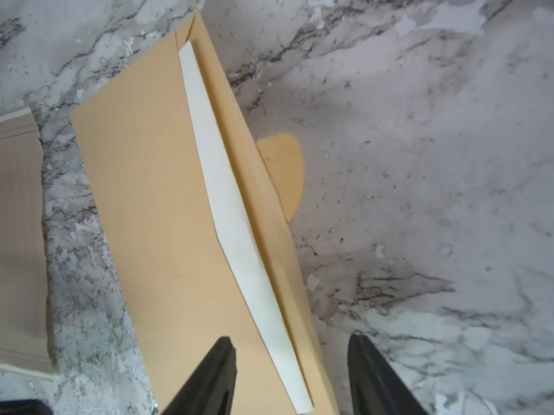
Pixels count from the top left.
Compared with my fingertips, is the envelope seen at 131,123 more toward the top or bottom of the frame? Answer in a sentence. The envelope seen at 131,123 is nearer the top of the frame than the fingertips.
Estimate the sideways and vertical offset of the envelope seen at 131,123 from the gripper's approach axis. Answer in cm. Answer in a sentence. To center the envelope seen at 131,123 on the tool axis, the gripper moves 9.2 centimetres to the left and 6.9 centimetres up.
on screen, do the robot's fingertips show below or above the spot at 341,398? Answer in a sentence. In the 2D image, the robot's fingertips are above the spot at 341,398.
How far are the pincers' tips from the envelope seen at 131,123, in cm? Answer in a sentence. From the end effector fingertips to the envelope seen at 131,123 it is 14.3 centimetres.
